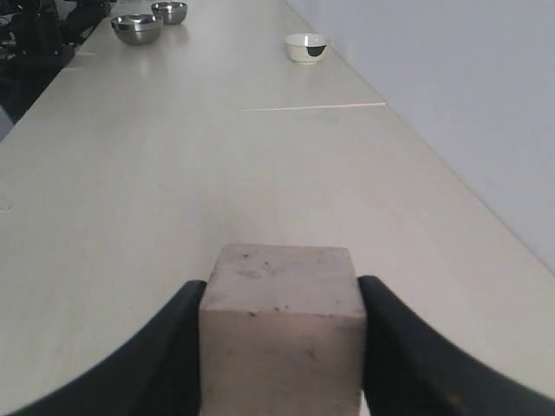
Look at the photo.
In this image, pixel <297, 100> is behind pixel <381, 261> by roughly 39 cm.
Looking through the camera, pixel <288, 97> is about 89 cm away.
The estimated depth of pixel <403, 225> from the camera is 54 cm.
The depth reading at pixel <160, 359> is 8 cm.
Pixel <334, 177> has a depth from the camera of 63 cm.
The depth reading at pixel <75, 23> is 133 cm.
